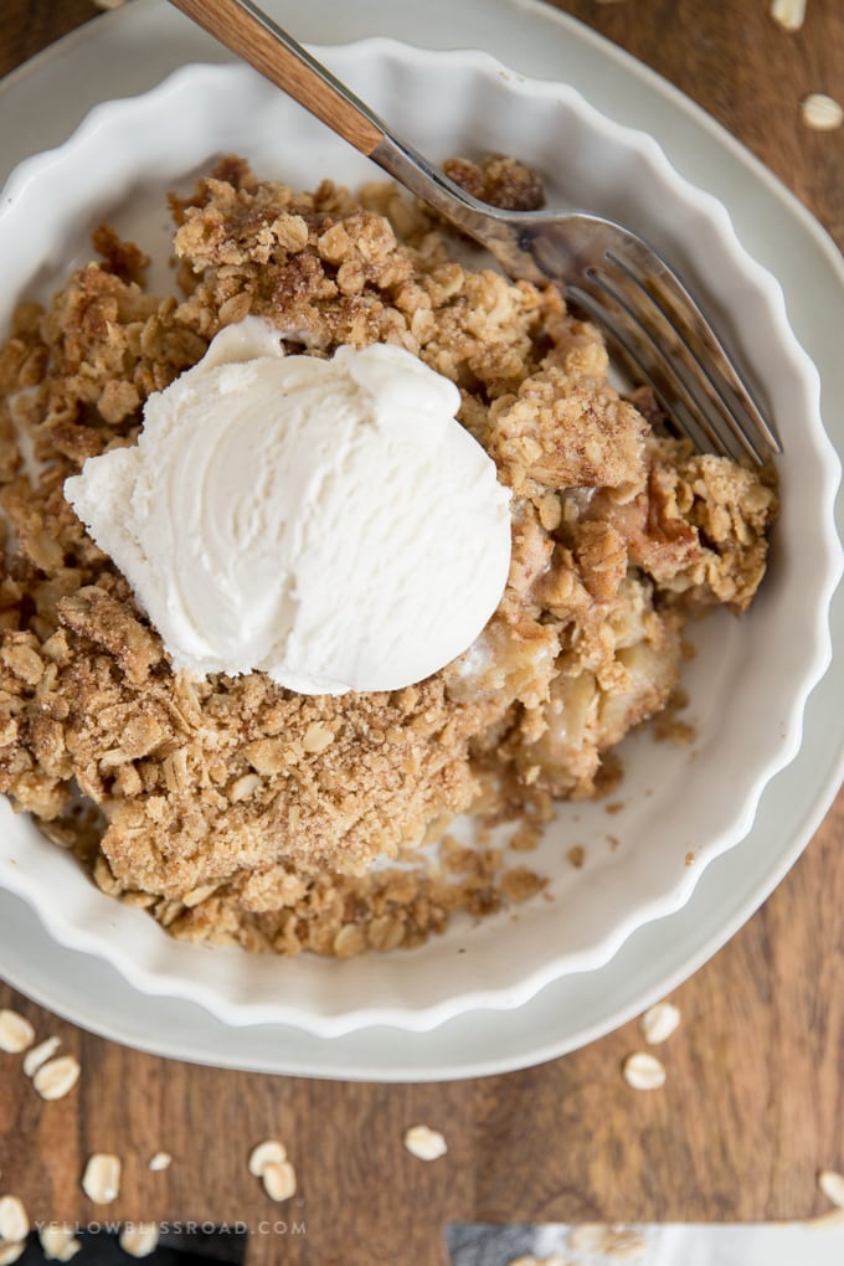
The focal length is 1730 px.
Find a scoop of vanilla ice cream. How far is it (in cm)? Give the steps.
Location: (304, 518)
Edges: (83, 468), (509, 564)
Size in pixels = √((509 − 83)² + (564 − 468)²) = 437 px
Real size ≈ 6.5 cm
Depth = focal length × real size ÷ size in pixels = 1730 × 6.5 ÷ 437 = 25.7 cm
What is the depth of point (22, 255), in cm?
28.6
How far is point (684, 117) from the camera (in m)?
0.30
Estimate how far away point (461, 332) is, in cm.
27.8
